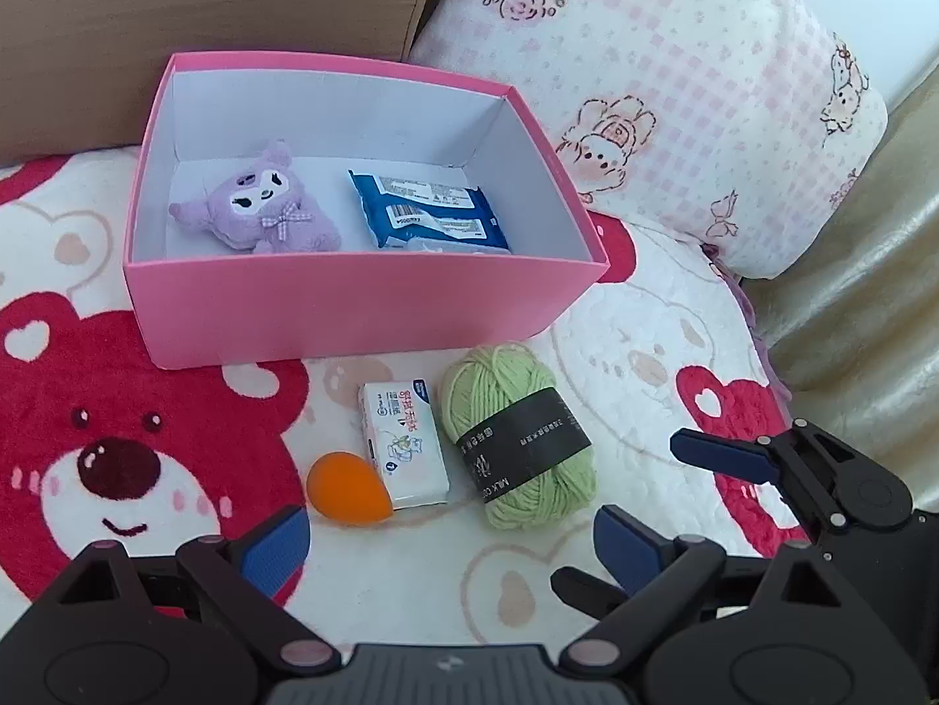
- point-to-point distance the blue crinkly packet at x=403, y=209–the glossy orange teardrop sponge at x=345, y=490: 22.0 cm
- depth reading for the glossy orange teardrop sponge at x=345, y=490: 26.5 cm
- the glossy orange teardrop sponge at x=345, y=490 width, estimated: 4.0 cm
